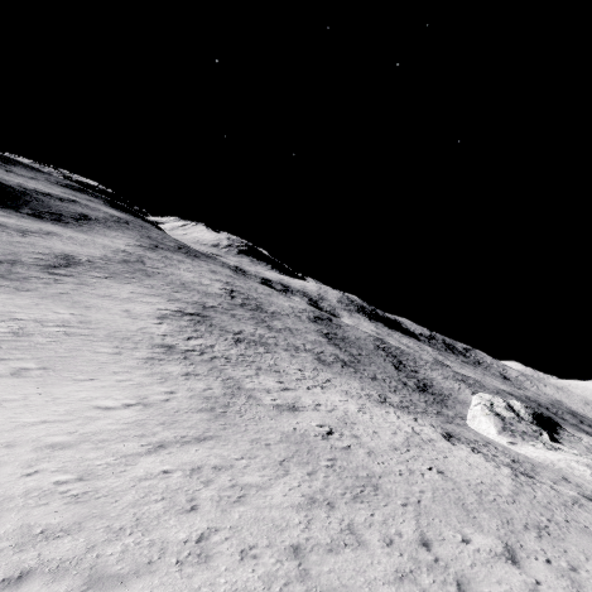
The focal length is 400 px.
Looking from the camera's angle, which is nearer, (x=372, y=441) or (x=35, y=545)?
(x=35, y=545)

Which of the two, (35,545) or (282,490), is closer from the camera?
(35,545)

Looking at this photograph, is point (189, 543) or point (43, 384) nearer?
point (189, 543)

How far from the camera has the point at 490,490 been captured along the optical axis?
692 inches

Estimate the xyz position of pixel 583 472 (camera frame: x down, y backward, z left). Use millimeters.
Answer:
(15700, -33187, -25408)

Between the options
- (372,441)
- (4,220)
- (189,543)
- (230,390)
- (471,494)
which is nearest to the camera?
(189,543)

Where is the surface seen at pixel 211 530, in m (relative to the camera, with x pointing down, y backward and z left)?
(5.40, -8.83, 1.92)

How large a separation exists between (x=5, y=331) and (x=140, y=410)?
15.8 m

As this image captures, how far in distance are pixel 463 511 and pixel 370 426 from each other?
11.4 metres

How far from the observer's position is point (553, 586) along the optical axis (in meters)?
9.82

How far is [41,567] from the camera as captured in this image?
6789mm

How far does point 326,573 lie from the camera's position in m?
8.09

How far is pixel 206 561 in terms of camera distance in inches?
305

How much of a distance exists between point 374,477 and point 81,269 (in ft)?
175

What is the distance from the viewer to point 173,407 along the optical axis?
60.2 ft

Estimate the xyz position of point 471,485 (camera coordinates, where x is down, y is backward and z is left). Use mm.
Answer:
(8813, -17554, -8121)

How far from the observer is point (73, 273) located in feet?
174

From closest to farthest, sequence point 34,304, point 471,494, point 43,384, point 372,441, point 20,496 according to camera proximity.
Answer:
point 20,496, point 471,494, point 43,384, point 372,441, point 34,304

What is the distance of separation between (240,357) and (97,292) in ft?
69.5

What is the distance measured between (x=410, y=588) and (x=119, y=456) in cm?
880

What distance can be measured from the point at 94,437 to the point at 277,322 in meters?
57.8

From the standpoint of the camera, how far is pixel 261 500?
1081cm

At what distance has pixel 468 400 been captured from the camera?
234 ft
